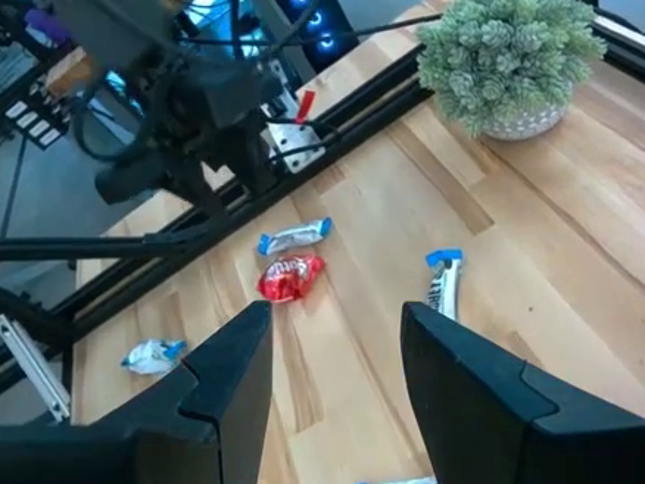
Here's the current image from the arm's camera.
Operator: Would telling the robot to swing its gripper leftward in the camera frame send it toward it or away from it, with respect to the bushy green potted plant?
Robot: away from it
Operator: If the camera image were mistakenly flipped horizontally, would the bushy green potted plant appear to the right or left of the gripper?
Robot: left
